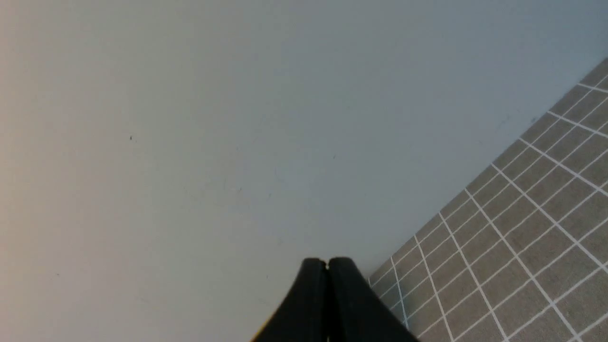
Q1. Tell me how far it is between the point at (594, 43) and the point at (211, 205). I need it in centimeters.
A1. 53.7

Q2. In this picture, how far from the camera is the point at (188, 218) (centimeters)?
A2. 61.0

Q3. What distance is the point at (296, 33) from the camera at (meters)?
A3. 0.521

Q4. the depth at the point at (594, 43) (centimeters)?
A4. 53.5

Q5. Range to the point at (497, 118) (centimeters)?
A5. 57.1

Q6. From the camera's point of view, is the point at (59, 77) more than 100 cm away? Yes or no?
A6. no

